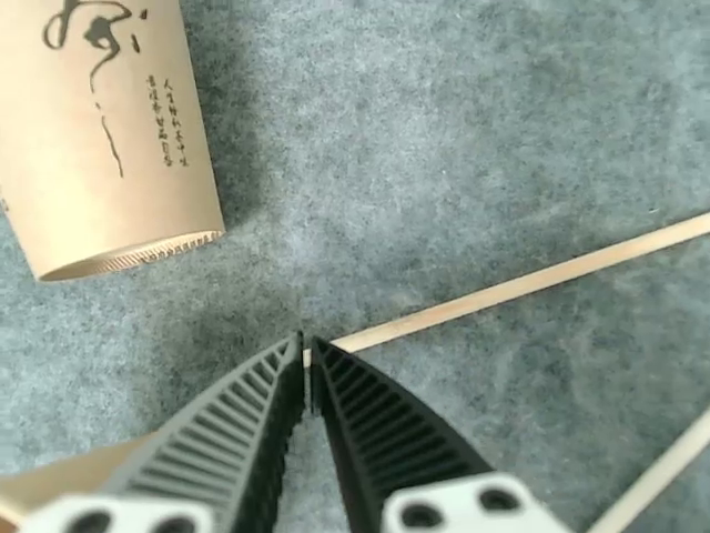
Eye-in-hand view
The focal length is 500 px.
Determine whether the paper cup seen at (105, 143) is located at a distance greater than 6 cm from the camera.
yep
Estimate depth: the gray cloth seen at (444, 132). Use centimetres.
15.1 cm
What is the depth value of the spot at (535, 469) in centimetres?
14.3 cm
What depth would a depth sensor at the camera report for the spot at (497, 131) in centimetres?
14.9 cm
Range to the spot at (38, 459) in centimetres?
16.2 cm
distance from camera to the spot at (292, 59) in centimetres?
15.8 cm
